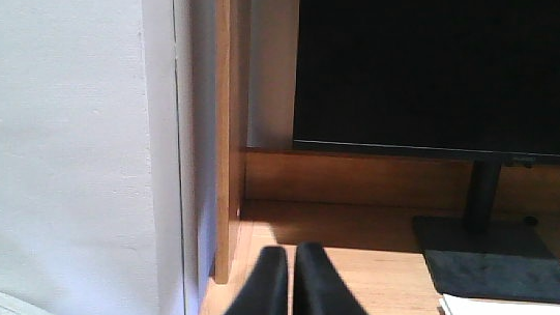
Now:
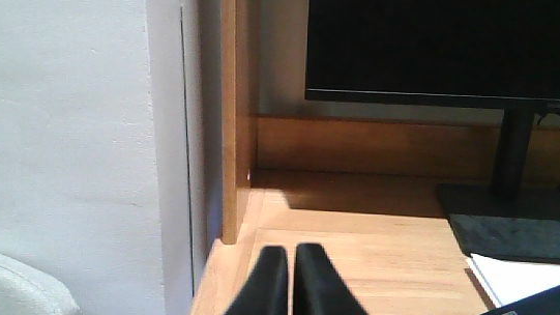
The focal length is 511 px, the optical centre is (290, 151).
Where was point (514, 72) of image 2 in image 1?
[484, 126]
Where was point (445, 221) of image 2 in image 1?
[421, 256]
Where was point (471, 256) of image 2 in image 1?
[443, 296]
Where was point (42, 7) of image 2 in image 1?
[47, 72]
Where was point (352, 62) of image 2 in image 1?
[336, 116]
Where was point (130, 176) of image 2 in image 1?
[129, 223]
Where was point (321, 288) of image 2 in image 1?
on the gripper
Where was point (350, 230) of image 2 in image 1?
hidden
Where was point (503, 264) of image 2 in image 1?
[472, 304]
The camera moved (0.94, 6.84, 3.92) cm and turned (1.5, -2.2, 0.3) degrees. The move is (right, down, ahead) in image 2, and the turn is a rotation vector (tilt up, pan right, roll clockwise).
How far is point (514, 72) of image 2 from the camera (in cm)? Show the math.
In image 1: (484, 126)
Lens distortion: small
Without the rotation = (484, 126) rotated by (-1.5, 2.2, -0.3) degrees = (506, 138)
Parallax in y = 138 - 72 = 66 px
Pixels from centre = 138 - 151 = -13 px
Depth = (focal length * move down - pixels from centre * move ahead) / parallax = (511 * 6.84 - (-13) * 3.92) / 66 = (3495.24 - (-50.96)) / 66 = 3546.2 / 66 = 53.7 cm
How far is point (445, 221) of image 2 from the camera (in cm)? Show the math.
In image 1: (421, 256)
Lens distortion: small
Without the rotation = (421, 256) rotated by (-1.5, 2.2, -0.3) degrees = (444, 270)
Parallax in y = 270 - 221 = 49 px
Pixels from centre = 270 - 151 = 119 px
Depth = (focal length * move down - pixels from centre * move ahead) / parallax = (511 * 6.84 - 119 * 3.92) / 49 = (3495.24 - 466.48) / 49 = 3028.76 / 49 = 61.8 cm
